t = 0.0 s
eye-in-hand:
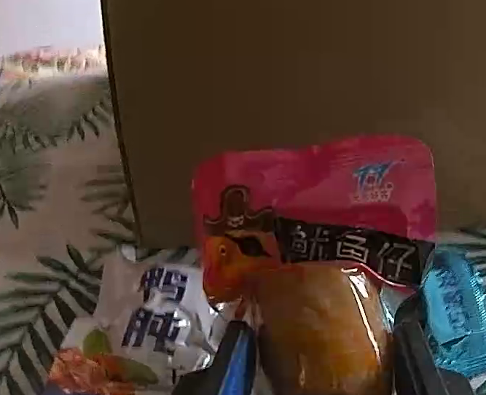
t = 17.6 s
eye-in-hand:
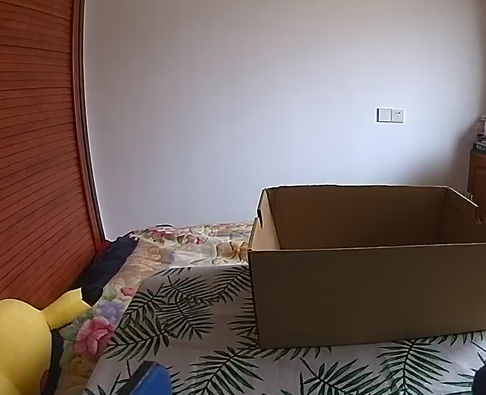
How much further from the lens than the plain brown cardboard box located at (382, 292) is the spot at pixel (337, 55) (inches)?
65 in.
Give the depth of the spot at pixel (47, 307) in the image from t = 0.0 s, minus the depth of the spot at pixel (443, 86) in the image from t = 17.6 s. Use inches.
-71 in.
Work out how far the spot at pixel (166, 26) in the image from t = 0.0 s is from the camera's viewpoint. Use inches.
5 in.
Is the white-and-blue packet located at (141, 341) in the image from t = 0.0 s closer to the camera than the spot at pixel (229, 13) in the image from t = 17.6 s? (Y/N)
Y.
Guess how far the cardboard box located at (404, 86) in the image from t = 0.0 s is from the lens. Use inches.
6 in.
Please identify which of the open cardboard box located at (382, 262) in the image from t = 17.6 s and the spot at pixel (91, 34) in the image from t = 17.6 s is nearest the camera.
The open cardboard box located at (382, 262) in the image from t = 17.6 s.
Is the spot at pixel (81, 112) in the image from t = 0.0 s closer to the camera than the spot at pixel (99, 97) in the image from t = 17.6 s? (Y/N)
Y.
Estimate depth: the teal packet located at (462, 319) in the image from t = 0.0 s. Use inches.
6 in.
